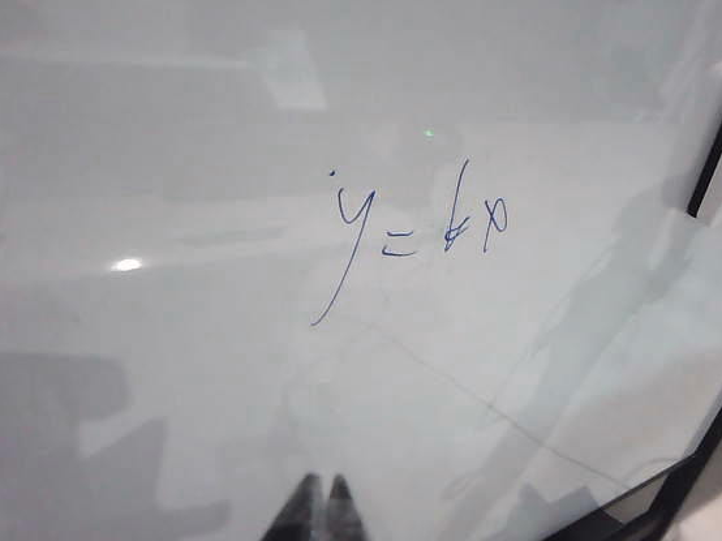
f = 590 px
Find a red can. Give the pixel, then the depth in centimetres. I don't see any red can in this image.
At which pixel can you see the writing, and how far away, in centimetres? (x=400, y=235), 30.9 cm
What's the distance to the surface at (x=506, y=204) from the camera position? Looks like 34.1 cm.
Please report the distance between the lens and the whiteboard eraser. I don't see a whiteboard eraser.
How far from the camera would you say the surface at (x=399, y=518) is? Looks like 42.8 cm.
